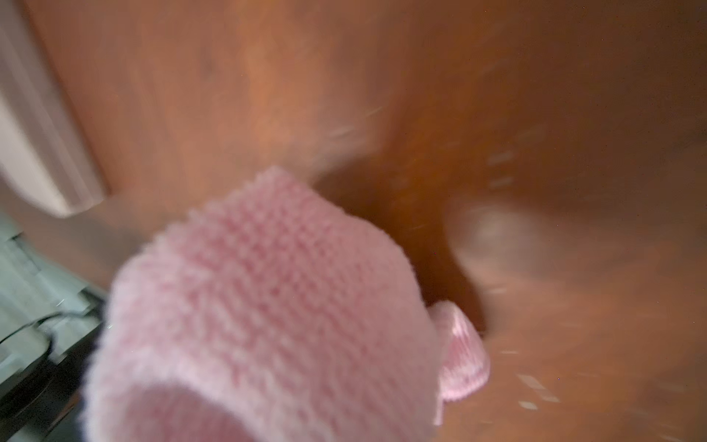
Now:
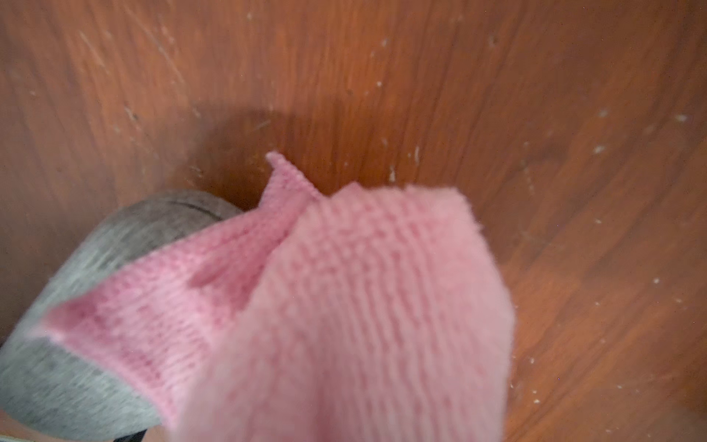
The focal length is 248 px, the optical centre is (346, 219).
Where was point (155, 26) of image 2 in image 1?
[304, 26]
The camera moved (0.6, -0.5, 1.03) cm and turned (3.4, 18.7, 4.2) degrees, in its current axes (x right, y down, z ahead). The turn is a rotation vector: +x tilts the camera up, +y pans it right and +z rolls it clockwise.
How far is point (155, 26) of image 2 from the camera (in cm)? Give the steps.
In image 1: (304, 26)
Lens distortion: small, but non-square pixels can throw off triangulation
Depth by eye ~ 6.3 cm
